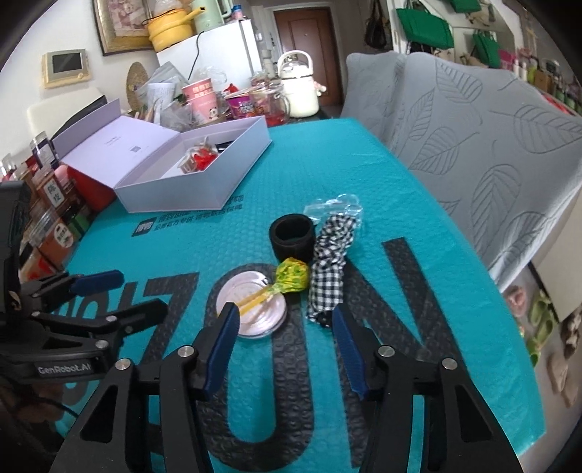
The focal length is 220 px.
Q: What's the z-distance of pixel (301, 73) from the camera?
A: 17.2 inches
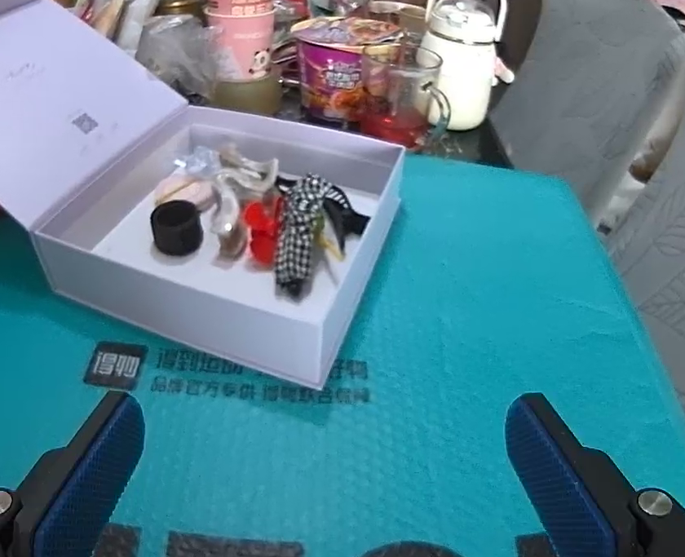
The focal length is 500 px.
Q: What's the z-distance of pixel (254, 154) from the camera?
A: 18.4 inches
